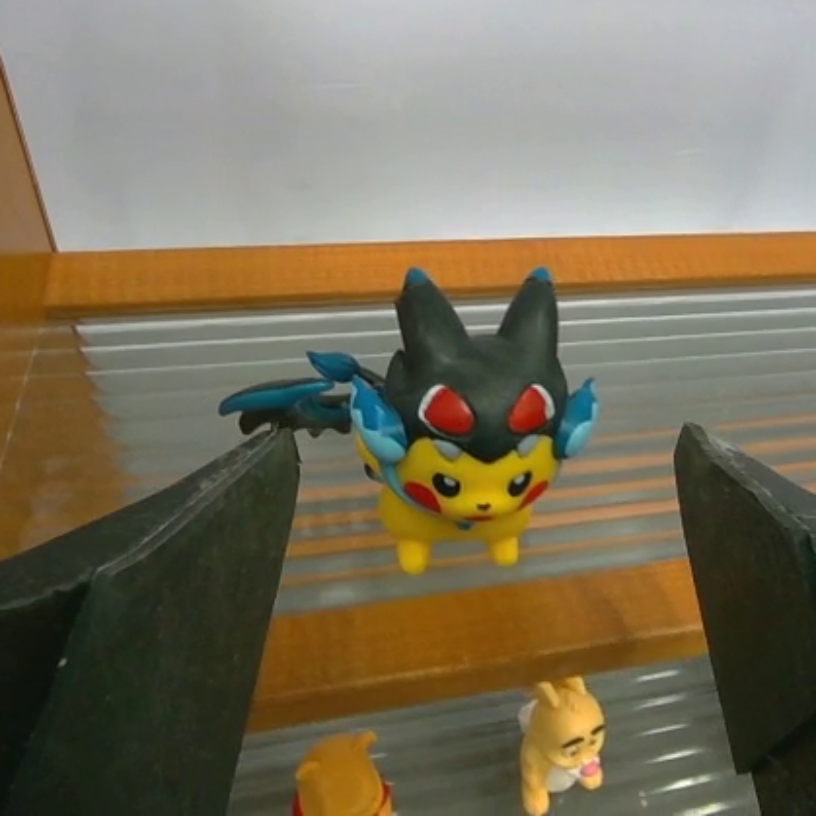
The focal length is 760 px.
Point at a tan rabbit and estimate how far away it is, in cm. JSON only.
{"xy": [565, 723], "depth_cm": 23.6}
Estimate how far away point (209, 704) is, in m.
0.10
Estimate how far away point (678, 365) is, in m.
0.23
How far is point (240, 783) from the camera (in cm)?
26.3
